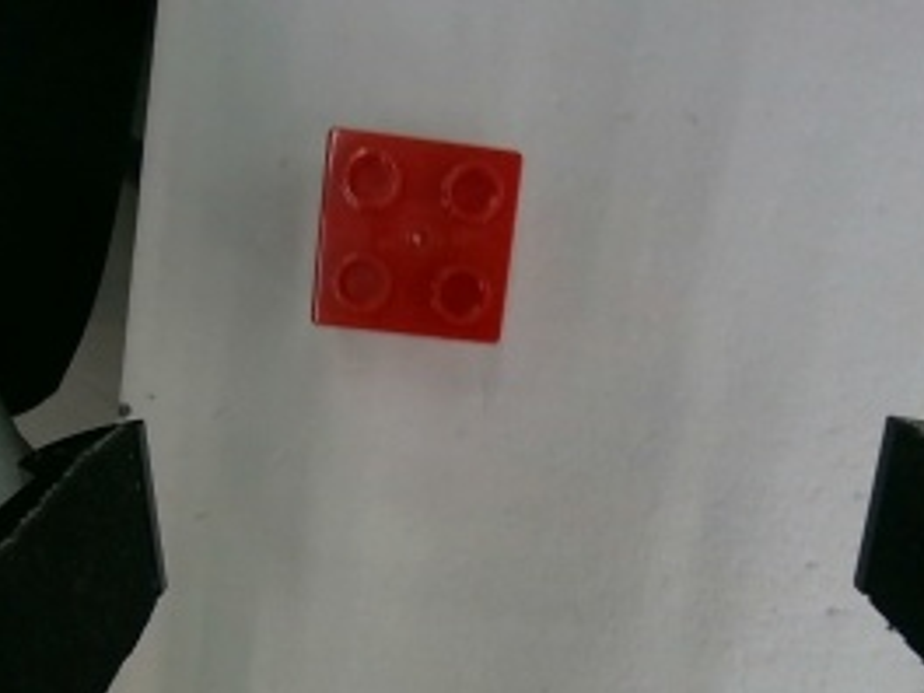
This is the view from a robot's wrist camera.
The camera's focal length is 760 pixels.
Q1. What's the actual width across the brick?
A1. About 0.029 metres, judging by the image.

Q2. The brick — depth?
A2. Its depth is about 0.118 metres.

